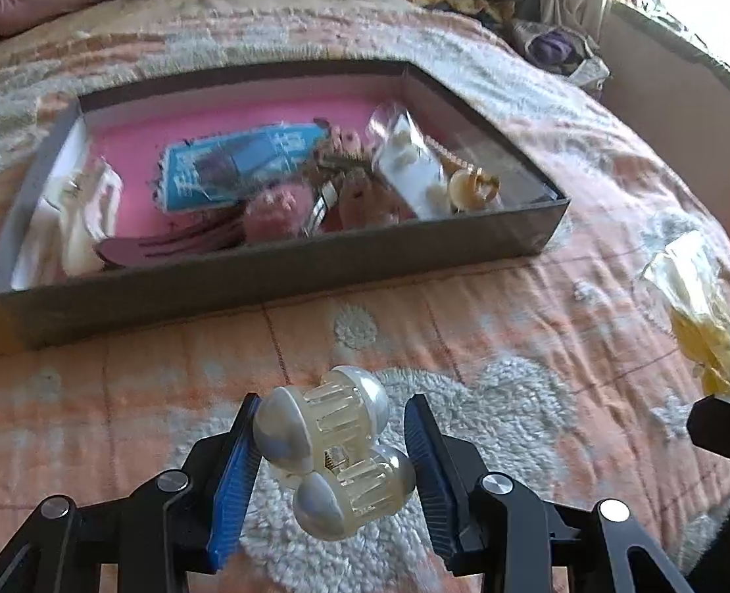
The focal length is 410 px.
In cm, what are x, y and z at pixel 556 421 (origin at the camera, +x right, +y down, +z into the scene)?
(9.1, 5.8, 17.0)

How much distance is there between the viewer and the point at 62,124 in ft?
0.71

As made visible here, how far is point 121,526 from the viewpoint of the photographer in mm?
56

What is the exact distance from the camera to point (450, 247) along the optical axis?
0.643 feet

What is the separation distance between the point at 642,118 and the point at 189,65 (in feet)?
5.69

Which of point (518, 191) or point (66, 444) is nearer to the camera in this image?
point (66, 444)

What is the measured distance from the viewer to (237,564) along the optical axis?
113mm

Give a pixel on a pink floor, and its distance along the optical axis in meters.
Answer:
(136,142), 0.254 meters

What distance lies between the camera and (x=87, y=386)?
138mm

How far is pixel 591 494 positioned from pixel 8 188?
0.41m

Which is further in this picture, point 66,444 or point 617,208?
point 617,208

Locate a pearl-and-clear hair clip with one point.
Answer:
(333, 455)

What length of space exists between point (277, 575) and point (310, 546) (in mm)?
16

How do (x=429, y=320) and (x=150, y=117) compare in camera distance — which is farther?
(x=150, y=117)

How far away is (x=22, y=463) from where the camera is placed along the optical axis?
110 millimetres

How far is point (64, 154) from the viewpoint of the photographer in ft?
0.70

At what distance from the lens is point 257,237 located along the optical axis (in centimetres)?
17.0

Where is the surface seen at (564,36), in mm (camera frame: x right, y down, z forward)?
(812, -1027, 1219)

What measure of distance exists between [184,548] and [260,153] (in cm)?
18.6
